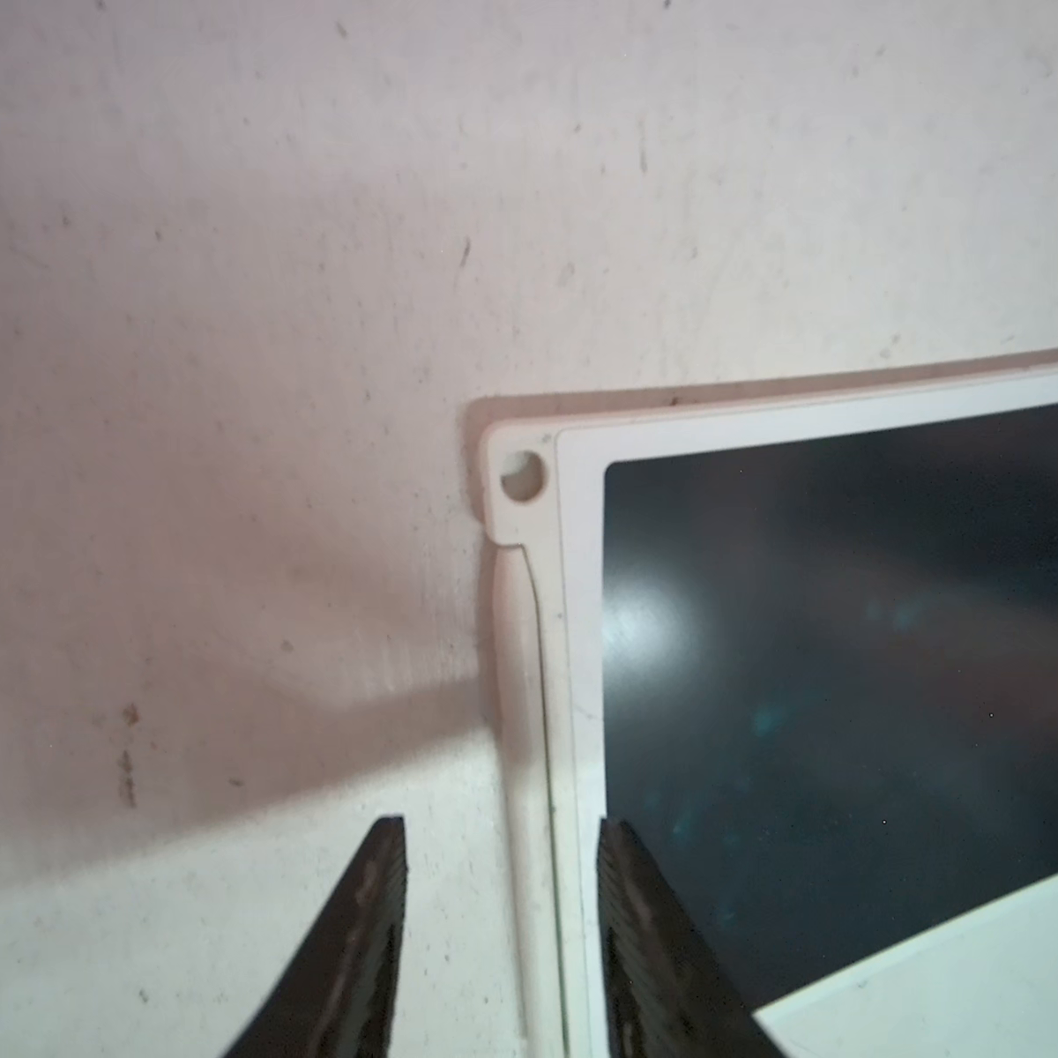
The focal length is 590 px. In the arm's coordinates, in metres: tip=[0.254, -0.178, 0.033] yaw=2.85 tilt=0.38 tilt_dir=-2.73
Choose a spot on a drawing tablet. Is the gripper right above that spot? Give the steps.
Drawing tablet: at (931, 659)
Going straight down, the gripper lands at: (460, 772)
Offset right in the picture ≈ 0.113 m
Offset up in the picture ≈ 0.009 m
Picture right, in the arm's axes = (cos(yaw), sin(yaw)) = (cos(2.85), sin(2.85)) = (-0.958, 0.287)
Picture up, in the arm's axes = (-sin(yaw), cos(yaw)) = (-0.287, -0.958)
Move = offset right × picture right + offset up × picture up = 0.113 × (-0.958, 0.287) + 0.009 × (-0.287, -0.958) = (-0.111, 0.024) m
New position = tip + move = (0.254, -0.178) + (-0.111, 0.024) = (0.143, -0.154) m
Distance to move = √((-0.111)² + 0.024²) = 0.114 m
Lined up (within 0.02 m)? 0.114 ≥ 0.02, so no
